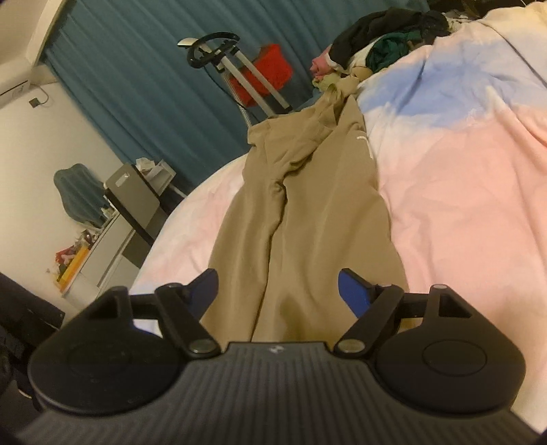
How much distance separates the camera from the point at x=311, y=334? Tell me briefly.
Close to 18.7 centimetres.

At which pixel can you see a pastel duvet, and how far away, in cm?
x=471, y=178, 19.4 centimetres

